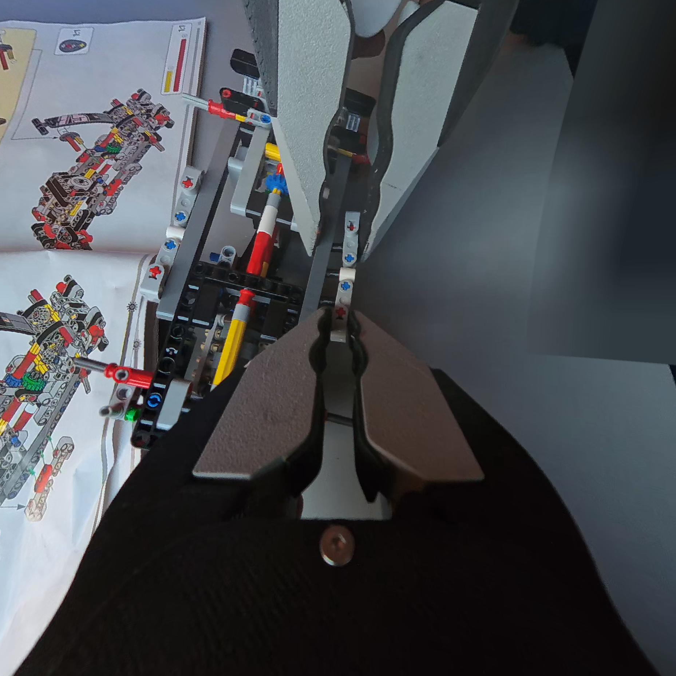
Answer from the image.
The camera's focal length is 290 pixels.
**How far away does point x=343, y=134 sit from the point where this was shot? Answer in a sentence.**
It's 17.5 cm away.

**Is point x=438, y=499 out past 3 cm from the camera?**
Yes.

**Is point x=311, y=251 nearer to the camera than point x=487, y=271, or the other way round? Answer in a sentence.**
Pretty sure it's point x=311, y=251.

